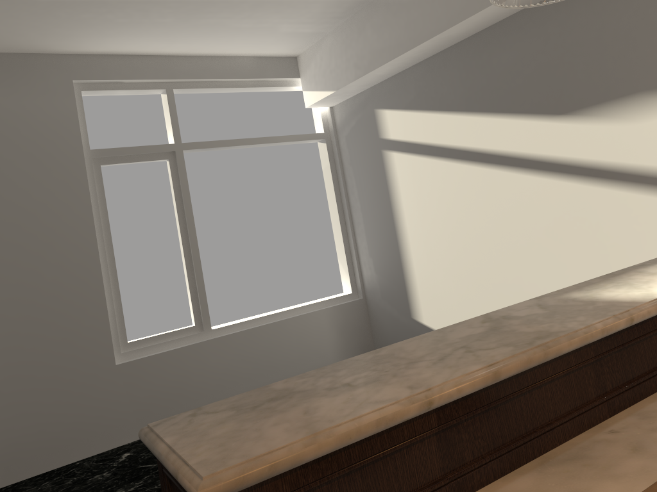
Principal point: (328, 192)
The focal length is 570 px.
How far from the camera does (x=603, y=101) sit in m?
3.19

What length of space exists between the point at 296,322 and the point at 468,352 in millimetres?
4169

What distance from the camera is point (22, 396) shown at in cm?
391

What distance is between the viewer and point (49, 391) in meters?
4.00

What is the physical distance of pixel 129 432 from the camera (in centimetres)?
425

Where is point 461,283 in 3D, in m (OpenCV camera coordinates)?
(1.02, 0.70, 4.35)

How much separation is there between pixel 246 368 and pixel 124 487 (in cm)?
149

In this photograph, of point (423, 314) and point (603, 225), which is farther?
point (423, 314)

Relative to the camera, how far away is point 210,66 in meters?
5.00

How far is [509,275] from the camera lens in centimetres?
393

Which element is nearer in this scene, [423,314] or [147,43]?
[147,43]

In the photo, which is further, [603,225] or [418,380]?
[603,225]

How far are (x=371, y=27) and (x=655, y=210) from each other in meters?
2.42

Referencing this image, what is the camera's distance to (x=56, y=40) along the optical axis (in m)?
4.09

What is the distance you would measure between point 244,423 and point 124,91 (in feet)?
14.1

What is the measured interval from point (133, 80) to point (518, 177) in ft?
10.2

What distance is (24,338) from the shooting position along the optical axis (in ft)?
13.0

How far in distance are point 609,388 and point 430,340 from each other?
357 mm

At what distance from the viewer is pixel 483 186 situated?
404 cm

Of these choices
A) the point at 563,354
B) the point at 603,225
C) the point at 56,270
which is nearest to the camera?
the point at 563,354

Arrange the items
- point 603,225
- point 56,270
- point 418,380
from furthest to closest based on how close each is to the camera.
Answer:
1. point 56,270
2. point 603,225
3. point 418,380

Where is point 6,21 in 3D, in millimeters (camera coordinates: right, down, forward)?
(-2069, -1102, 3643)

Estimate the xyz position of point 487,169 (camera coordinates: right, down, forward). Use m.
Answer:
(1.12, -0.16, 3.99)
